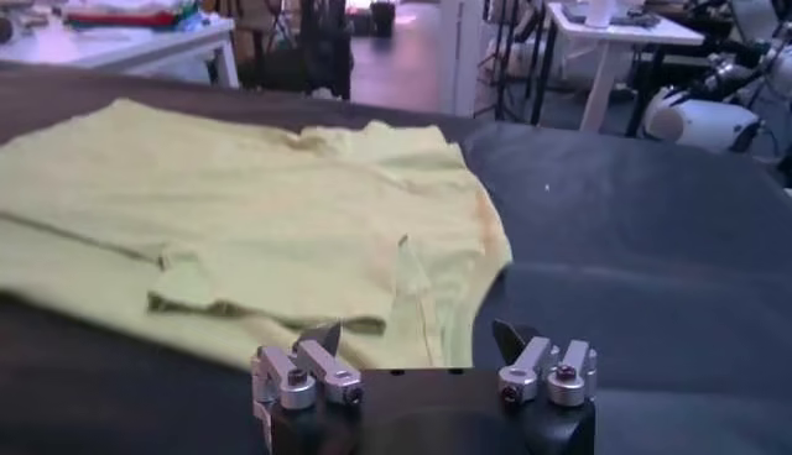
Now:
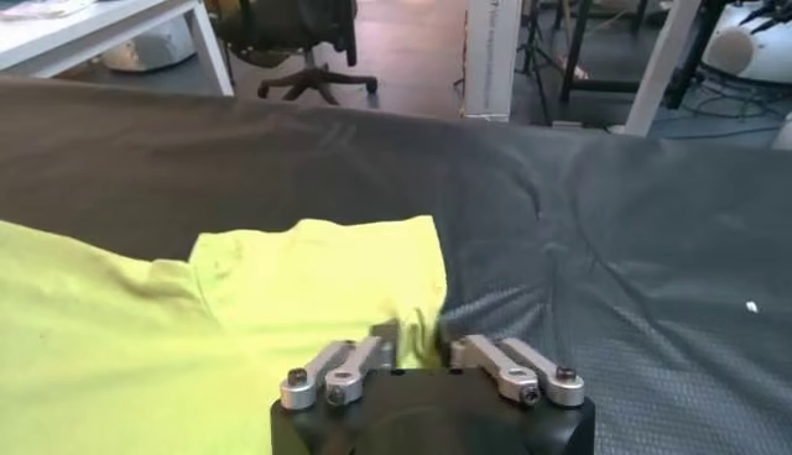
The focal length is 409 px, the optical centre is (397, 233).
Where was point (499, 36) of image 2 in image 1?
[461, 84]
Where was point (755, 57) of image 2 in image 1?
[685, 131]
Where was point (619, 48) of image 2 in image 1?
[578, 117]
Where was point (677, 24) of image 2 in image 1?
[600, 88]
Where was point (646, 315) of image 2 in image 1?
[493, 188]
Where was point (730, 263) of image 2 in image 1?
[546, 173]
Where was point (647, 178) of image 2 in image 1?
[516, 140]
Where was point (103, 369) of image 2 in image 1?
[194, 192]
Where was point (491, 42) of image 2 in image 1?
[455, 89]
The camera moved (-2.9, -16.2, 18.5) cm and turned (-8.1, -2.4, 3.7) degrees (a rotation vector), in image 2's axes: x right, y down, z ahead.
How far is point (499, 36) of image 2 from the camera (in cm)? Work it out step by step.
In image 1: (461, 84)
Lens distortion: small
Corrected for the turn = (461, 84) rotated by (8.1, 2.4, -3.7) degrees = (471, 8)
Disparity in x = 471 - 499 = -28 px
Pixels from centre = 471 - 397 = 74 px
Depth = (focal length * move right - pixels from centre * move ahead) / disparity = (409 * (-2.9) - 74 * 18.5) / (-28) = (-1186.1 - 1369) / (-28) = -2555.1 / (-28) = 91.3 cm
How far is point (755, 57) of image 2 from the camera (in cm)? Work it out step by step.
In image 1: (685, 131)
Lens distortion: small
Corrected for the turn = (685, 131) rotated by (8.1, 2.4, -3.7) degrees = (718, 41)
Disparity in x = 718 - 755 = -37 px
Pixels from centre = 718 - 397 = 321 px
Depth = (focal length * move right - pixels from centre * move ahead) / disparity = (409 * (-2.9) - 321 * 18.5) / (-37) = (-1186.1 - 5938.5) / (-37) = -7124.6 / (-37) = 192.6 cm
